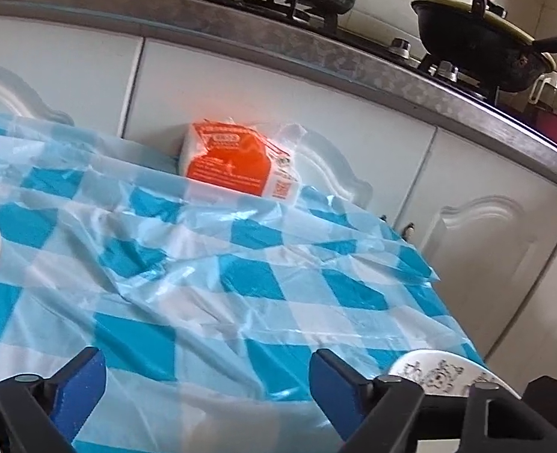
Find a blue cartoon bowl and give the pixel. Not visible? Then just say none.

none

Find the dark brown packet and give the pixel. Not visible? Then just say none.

none

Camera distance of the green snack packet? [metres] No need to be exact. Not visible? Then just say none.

none

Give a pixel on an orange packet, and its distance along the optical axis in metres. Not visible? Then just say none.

[235, 162], 0.46 meters

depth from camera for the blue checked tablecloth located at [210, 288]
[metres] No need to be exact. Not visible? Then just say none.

0.34

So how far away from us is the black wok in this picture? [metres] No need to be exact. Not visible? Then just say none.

0.71

